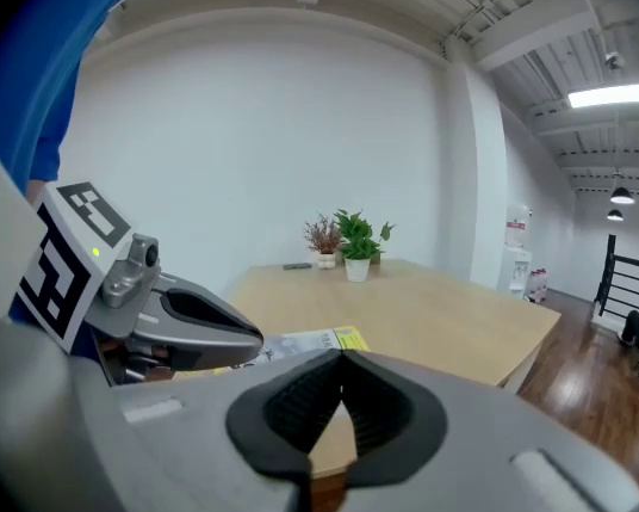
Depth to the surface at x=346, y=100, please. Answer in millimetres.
989
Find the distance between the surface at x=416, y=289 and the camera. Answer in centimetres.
61.4
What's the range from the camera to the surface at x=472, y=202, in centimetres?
106.2
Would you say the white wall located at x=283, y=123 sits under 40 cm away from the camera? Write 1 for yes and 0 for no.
0
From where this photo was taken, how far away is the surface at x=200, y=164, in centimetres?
93.0
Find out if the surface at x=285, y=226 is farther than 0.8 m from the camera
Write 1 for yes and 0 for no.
1
